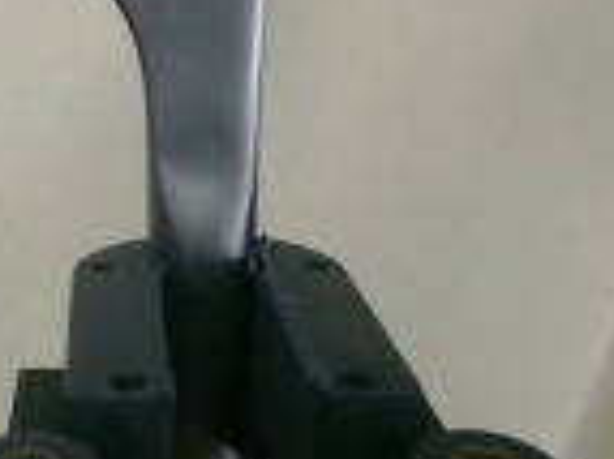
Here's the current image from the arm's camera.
**Estimate the real-world distance between pixel <362, 233> and pixel <435, 366>. [m]**
0.034 m

**Tell me the distance from the viewpoint to pixel <435, 366>. [m]**
0.219 m

**Q: distance between pixel <238, 165> and pixel <294, 319>, in m?**
0.017 m

**I want the one farther from the camera, pixel <238, 165> or pixel <362, 233>.**
pixel <362, 233>

**Give the depth of pixel <332, 448> relative to the camera. [m]**
0.074 m

**Can you tell how far pixel <513, 130> is from the camera, in m?**
0.245 m

**Please tell me the depth of pixel <324, 396> as seen from the camera. [m]**
0.074 m

**How far away does pixel <294, 319> sit from the point where this was shot, in m?**
0.085 m

